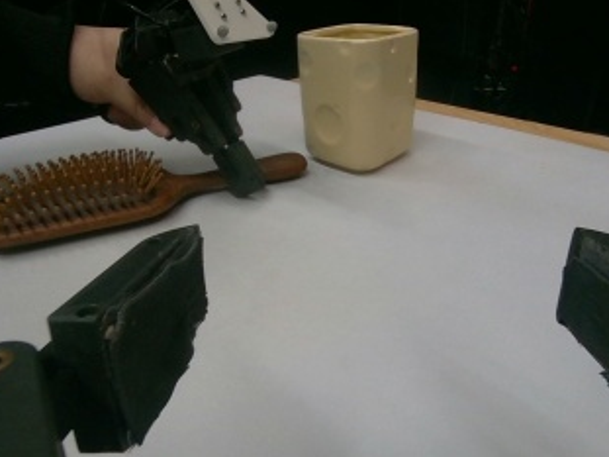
the point at 533,428 depth estimate: 162mm.
the cup at 361,83 / the brush handle at 273,169 distance: 100mm.
camera depth of the cup at 361,83: 321mm.
